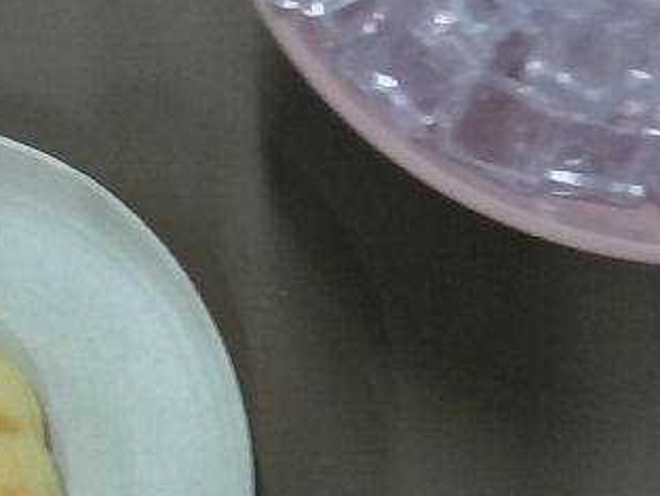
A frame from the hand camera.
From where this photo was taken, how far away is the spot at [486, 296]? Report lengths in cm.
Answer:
Around 29 centimetres.
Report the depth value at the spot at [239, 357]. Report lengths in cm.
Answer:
Roughly 30 centimetres from the viewpoint.
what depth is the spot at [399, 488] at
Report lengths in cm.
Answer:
30 centimetres.
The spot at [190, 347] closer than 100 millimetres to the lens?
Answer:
no
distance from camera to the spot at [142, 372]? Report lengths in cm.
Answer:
31 centimetres.
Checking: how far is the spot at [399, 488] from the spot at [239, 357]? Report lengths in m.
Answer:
They're about 0.06 metres apart.
